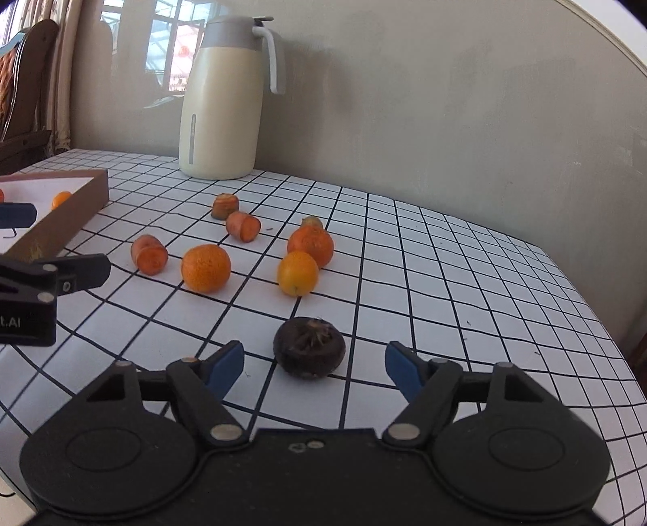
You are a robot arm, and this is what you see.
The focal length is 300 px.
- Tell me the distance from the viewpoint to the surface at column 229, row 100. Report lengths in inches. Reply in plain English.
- About 15.3 inches.
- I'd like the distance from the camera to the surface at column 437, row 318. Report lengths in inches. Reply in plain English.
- Roughly 10.1 inches from the viewpoint.
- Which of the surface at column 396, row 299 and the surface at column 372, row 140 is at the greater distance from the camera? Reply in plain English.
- The surface at column 372, row 140 is the more distant one.
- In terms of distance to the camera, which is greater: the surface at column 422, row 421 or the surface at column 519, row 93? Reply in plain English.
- Farther: the surface at column 519, row 93
